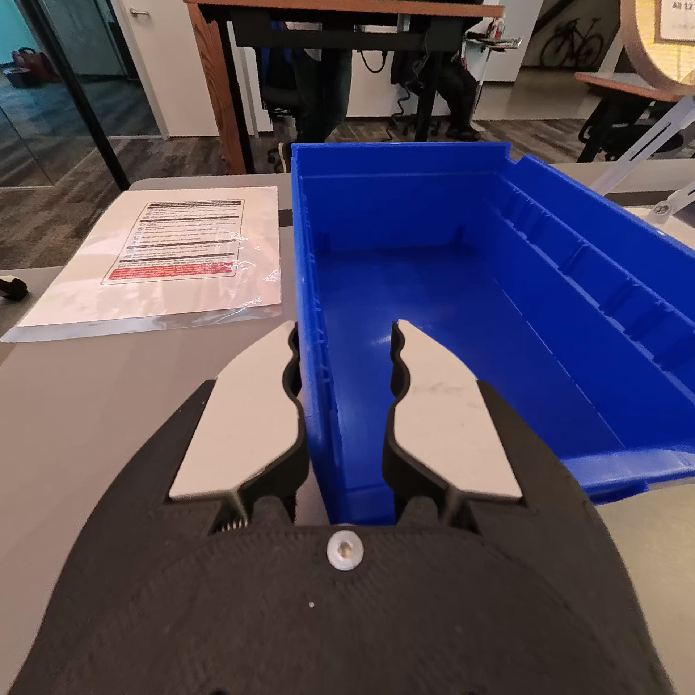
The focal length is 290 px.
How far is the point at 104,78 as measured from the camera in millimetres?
4094

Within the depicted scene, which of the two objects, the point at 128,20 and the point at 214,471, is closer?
the point at 214,471

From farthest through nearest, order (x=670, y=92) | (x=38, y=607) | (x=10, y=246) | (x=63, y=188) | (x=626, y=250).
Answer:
(x=63, y=188) → (x=10, y=246) → (x=670, y=92) → (x=626, y=250) → (x=38, y=607)

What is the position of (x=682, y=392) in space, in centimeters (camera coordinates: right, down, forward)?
(18.3, 2.5, 15.9)

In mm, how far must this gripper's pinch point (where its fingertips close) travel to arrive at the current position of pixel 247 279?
192

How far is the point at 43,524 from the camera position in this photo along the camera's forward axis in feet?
0.505

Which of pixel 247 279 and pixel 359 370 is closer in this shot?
pixel 359 370

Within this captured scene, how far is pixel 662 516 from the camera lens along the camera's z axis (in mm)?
166

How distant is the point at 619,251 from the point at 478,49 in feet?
16.785

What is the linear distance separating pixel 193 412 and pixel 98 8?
6.006 m

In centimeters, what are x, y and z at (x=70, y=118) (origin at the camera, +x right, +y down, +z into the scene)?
(-327.1, -270.2, 344.7)

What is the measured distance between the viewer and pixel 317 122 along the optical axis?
2.031 m

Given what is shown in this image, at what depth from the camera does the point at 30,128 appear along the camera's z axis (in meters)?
3.167

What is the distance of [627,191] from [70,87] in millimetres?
1740

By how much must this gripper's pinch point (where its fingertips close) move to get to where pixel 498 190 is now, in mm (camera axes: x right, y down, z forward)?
(151, -146, 148)

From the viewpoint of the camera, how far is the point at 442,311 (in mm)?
270

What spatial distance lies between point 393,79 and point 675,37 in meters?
4.146

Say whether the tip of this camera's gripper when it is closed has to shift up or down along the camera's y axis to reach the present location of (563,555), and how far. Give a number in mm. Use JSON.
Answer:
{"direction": "down", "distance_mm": 47}

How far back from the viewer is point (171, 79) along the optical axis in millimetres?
2849

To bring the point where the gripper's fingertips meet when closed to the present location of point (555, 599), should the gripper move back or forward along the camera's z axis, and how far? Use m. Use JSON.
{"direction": "back", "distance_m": 0.099}

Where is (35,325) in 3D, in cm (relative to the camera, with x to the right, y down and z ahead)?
(-26.3, -1.8, 24.5)

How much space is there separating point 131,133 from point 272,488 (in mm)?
4596

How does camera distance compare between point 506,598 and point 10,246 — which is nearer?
point 506,598

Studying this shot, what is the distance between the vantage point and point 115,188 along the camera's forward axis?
229.8cm

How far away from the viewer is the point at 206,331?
0.248m

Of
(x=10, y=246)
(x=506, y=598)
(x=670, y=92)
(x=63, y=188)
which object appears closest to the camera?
(x=506, y=598)

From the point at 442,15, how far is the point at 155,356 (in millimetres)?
1708
